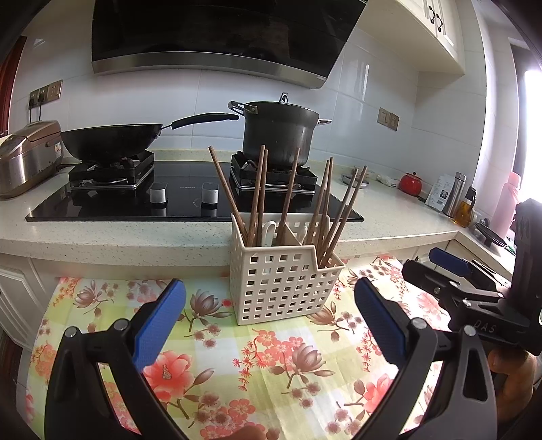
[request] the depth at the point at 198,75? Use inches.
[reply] 24.0 inches
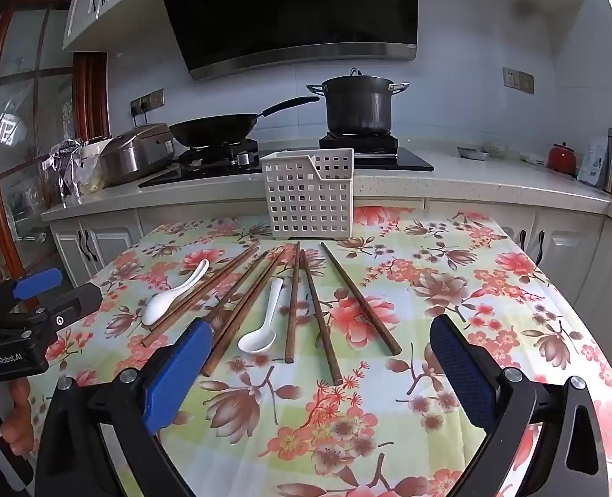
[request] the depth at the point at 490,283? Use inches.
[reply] 11.5 inches
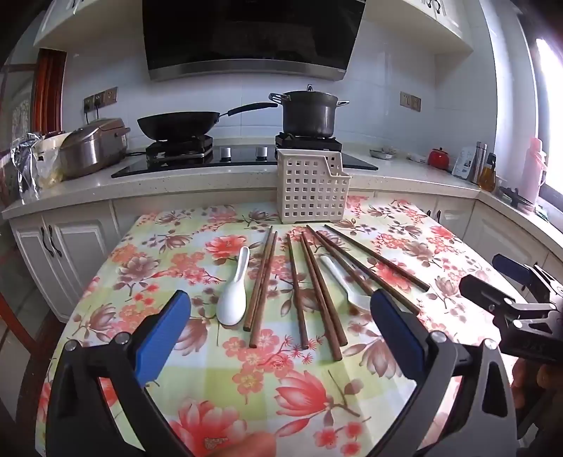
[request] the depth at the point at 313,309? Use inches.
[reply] 10.0 inches
